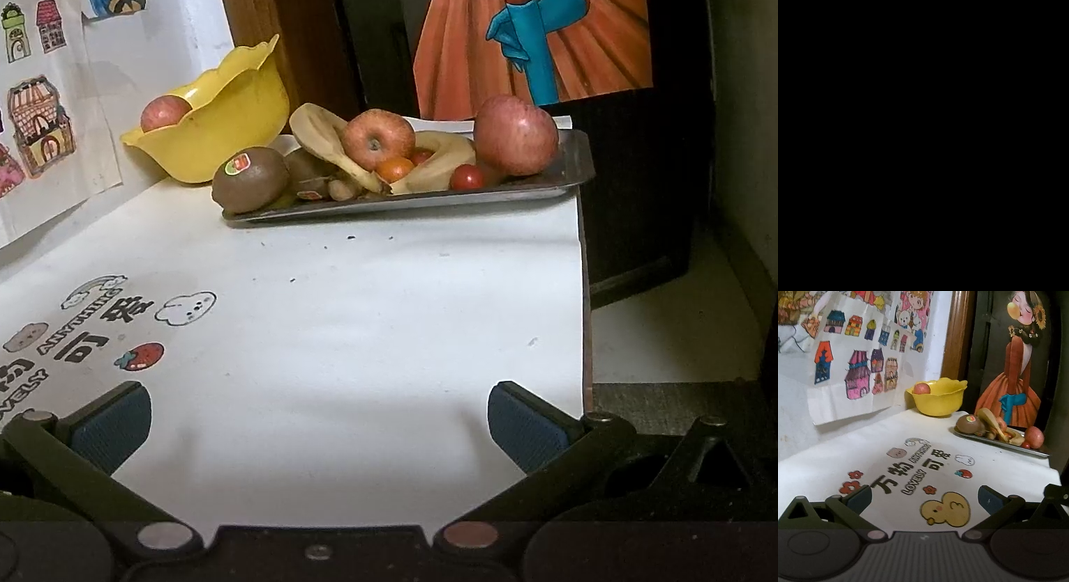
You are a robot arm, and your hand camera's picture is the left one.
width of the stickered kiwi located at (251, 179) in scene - 6.6 centimetres
